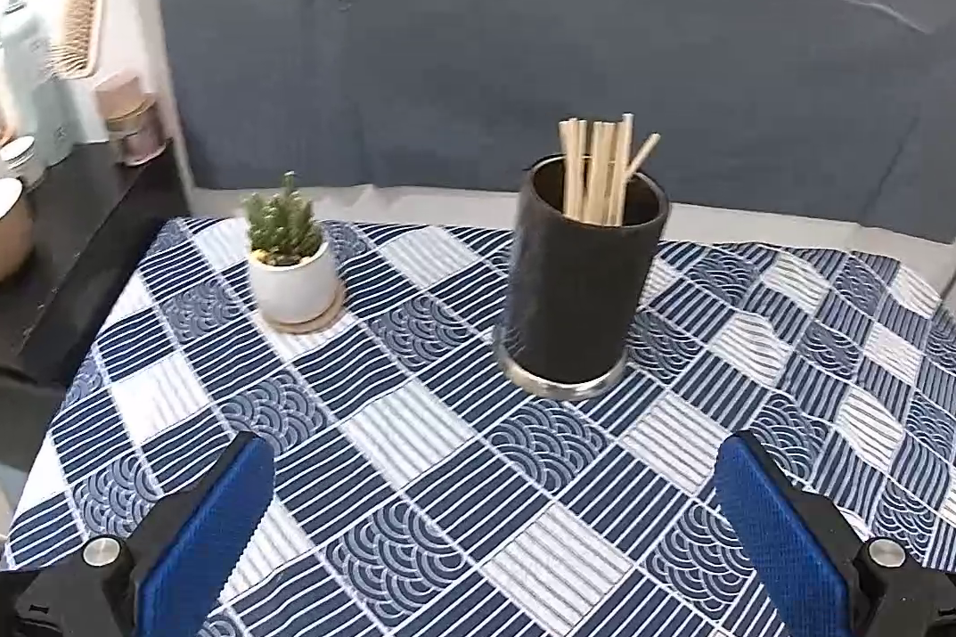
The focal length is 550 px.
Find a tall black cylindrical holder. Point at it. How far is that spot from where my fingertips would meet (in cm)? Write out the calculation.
Where the fingertips would meet: pixel (489, 425), depth ≈ 13.1 cm
Tall black cylindrical holder: pixel (575, 279), depth ≈ 36.0 cm
Ahead = object depth − fingertip depth = 36.0 − 13.1 = 22.9 cm
Right of the fingertips ≈ 5.6 cm
Down from the fingertips ≈ -3.7 cm
Total distance = √(ahead² + right² + down²) = √(22.9² + 5.6² + (-3.7)²) = 23.9 cm
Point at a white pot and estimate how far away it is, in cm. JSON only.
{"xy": [293, 295], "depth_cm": 42.5}
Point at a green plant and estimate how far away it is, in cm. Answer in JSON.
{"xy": [282, 231], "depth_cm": 41.1}
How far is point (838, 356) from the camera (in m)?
0.483
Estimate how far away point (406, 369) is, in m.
0.439
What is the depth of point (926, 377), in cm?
46.8
